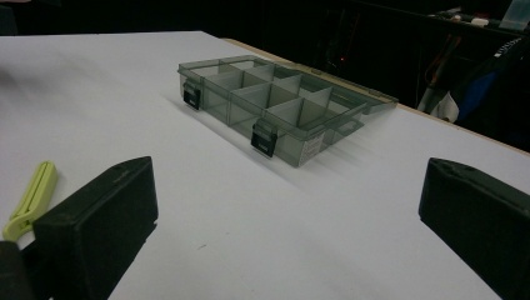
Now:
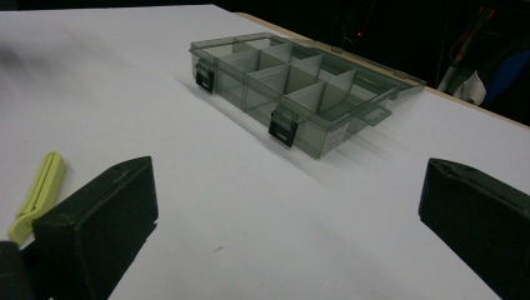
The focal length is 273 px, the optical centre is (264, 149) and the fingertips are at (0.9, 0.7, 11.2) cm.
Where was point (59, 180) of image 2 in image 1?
[52, 187]
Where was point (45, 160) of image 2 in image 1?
[39, 168]
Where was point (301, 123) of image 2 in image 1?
[282, 135]
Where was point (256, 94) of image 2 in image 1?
[240, 109]
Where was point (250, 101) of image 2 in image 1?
[234, 117]
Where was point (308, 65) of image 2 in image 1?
[287, 84]
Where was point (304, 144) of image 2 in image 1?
[284, 154]
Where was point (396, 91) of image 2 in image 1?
[369, 106]
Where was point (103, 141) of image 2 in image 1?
[94, 153]
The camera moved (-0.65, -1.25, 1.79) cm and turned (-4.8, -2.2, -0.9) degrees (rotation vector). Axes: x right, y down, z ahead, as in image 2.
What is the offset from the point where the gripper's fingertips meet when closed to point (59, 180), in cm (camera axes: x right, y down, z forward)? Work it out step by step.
Match in image 1: (52, 187)
Lens distortion: small
Without the rotation = (52, 187) rotated by (4.8, 2.2, 0.9) degrees = (69, 160)
Shift in y = 160 − 180 = -20 px
Pixels from centre = 160 − 149 = 11 px
Depth = (focal length × move down − pixels from centre × move ahead) ÷ shift = (273 × (-1.25) − 11 × 1.79) ÷ (-20) = (-341.25 − 19.69) ÷ (-20) = -360.94 ÷ (-20) = 18.0 cm
Right of the camera = (x − centre x) × depth ÷ focal length = (59 − 264) × 18.0 ÷ 273 = -13.5 cm
Down from the camera = (y − centre y) × depth ÷ focal length = (180 − 149) × 18.0 ÷ 273 = 2.0 cm
From the fingertips = (right, down, depth) − fingertips = (-13.5, 2.0, 18.0) − (0.9, 0.7, 11.2) = (-14.4, 1.3, 6.8) cm
Between the fingers? no
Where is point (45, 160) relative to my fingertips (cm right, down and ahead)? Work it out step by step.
Match in image 1: (39, 168)
Lens distortion: small
Without the rotation = (39, 168) rotated by (4.8, 2.2, 0.9) degrees = (56, 142)
Shift in y = 142 − 160 = -18 px
Pixels from centre = 142 − 149 = -7 px
Depth = (focal length × move down − pixels from centre × move ahead) ÷ shift = (273 × (-1.25) − (-7) × 1.79) ÷ (-18) = (-341.25 − (-12.53)) ÷ (-18) = -328.72 ÷ (-18) = 18.3 cm
Right of the camera ≈ -14.9 cm
Down from the camera ≈ 0.7 cm
From the fingertips = (right, down, depth) − fingertips = (-14.9, 0.7, 18.3) − (0.9, 0.7, 11.2) = (-15.8, 0.0, 7.1) cm
Between the fingers? no
